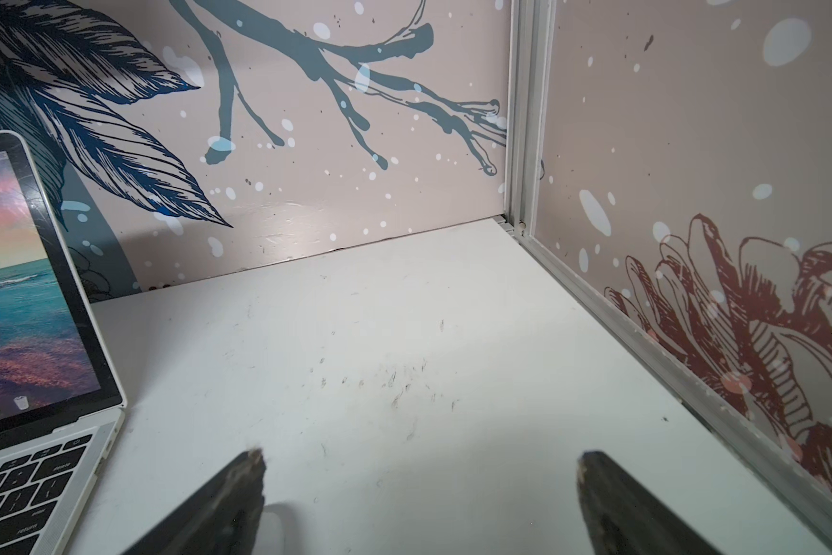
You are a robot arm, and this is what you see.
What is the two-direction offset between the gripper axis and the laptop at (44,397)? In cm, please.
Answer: Go 29.8cm to the left and 9.8cm down.
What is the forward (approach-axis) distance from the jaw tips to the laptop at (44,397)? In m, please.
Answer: That'd be 0.123m.
